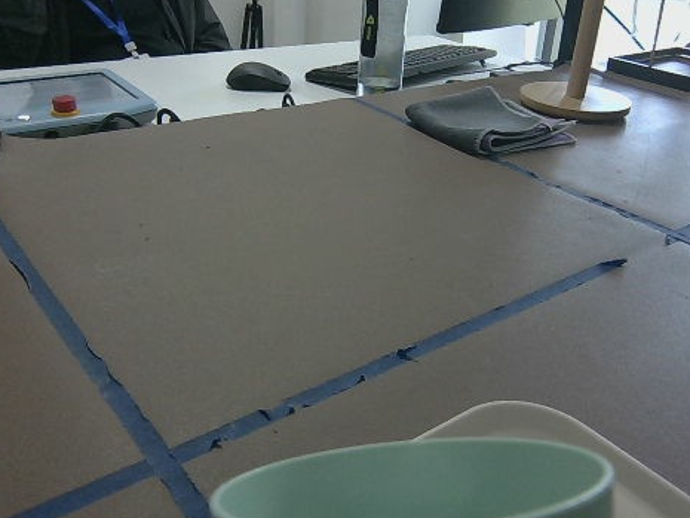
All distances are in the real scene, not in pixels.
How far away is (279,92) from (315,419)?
0.937 m

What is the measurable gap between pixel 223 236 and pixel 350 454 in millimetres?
297

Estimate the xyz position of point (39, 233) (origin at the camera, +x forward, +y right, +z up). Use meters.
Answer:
(0.451, -0.197, 0.016)

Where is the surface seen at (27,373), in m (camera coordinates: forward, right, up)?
(0.326, -0.147, -0.053)

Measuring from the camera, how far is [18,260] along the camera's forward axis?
0.417 meters

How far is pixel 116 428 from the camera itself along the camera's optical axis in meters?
0.296

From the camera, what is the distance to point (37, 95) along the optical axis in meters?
0.967

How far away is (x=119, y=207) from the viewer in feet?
1.610

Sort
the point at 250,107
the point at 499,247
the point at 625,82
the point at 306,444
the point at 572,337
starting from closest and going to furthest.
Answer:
the point at 306,444, the point at 572,337, the point at 499,247, the point at 625,82, the point at 250,107

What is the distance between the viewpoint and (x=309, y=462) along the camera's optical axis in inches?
6.98

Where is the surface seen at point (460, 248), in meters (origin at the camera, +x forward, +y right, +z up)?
(0.461, 0.078, 0.007)

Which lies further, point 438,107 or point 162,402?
point 438,107

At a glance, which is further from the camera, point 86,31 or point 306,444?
point 86,31

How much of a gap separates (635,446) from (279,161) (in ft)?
1.245

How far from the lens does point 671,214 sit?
53.0cm

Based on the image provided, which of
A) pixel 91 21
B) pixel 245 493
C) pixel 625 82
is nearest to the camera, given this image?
pixel 245 493

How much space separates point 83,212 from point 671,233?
420 mm

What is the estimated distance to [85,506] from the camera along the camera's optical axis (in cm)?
25.9

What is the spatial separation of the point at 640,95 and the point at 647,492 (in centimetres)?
73.1

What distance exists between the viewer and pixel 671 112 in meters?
0.810

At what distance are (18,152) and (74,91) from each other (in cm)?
45.5

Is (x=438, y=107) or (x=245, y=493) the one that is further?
(x=438, y=107)

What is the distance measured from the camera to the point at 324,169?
1.892ft
